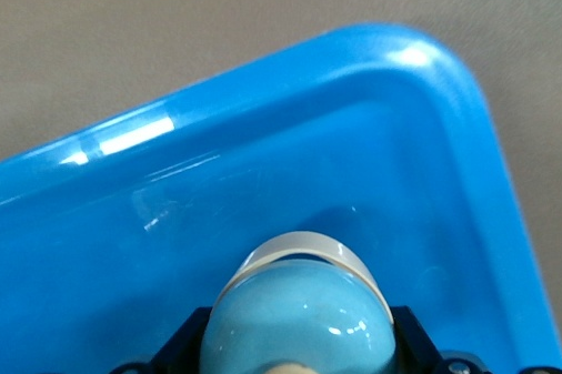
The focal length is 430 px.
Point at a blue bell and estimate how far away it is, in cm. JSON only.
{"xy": [295, 345], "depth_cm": 11.3}
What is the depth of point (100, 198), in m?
0.169
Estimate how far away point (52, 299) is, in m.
0.179
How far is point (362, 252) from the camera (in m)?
0.170
